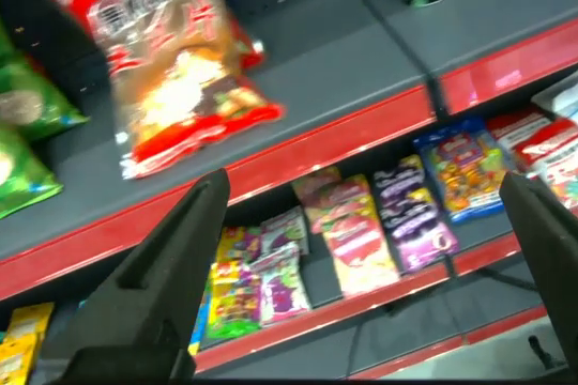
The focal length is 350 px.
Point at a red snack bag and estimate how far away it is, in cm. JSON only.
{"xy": [181, 75], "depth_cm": 36.5}
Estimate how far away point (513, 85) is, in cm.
34.9
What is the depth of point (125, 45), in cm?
39.9
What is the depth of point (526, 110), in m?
0.795
